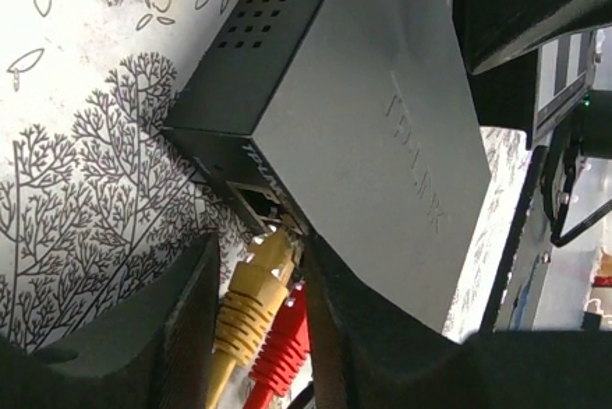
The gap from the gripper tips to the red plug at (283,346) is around 3 cm.
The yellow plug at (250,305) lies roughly 2 cm from the fingertips.
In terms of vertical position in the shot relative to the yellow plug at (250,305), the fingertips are further up.
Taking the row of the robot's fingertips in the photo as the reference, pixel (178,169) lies above it.
